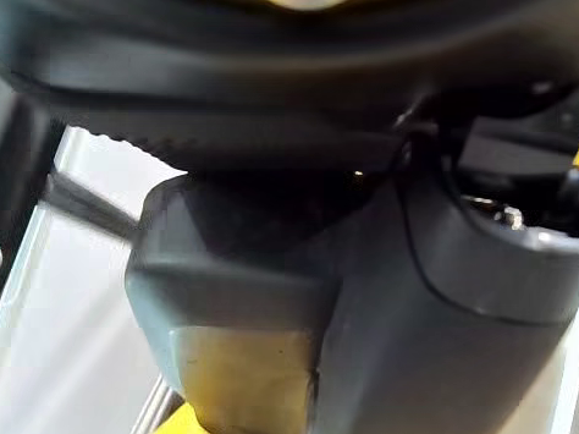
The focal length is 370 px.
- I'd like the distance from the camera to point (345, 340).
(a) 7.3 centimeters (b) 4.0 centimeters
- a
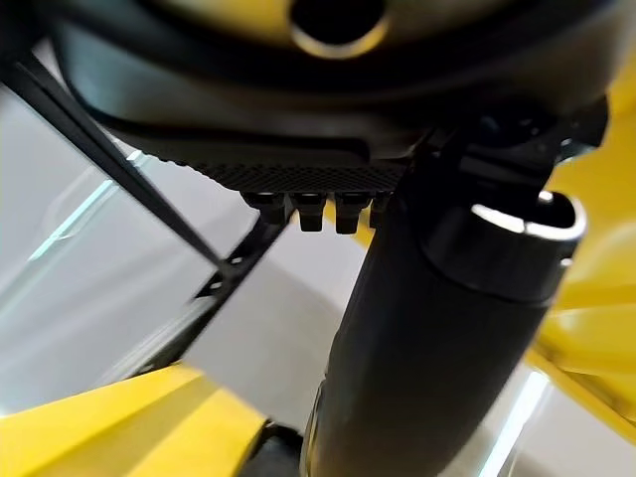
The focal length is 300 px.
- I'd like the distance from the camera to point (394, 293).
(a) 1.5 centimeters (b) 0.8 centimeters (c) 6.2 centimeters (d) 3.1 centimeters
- c
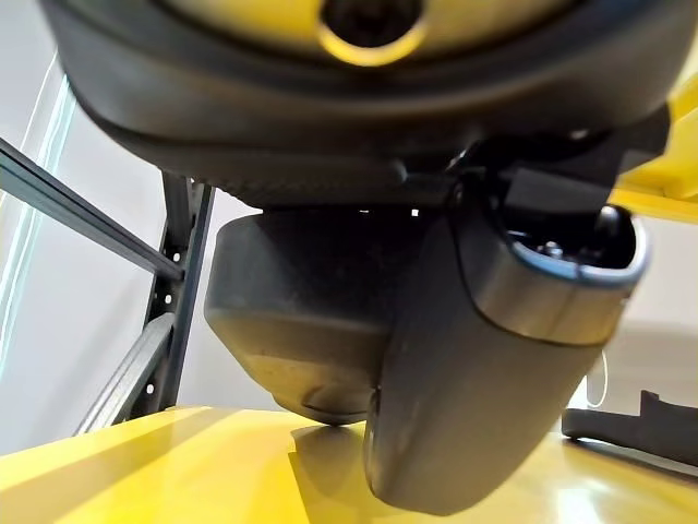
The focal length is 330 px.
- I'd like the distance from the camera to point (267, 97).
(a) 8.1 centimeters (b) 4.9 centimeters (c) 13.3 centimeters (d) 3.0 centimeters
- b
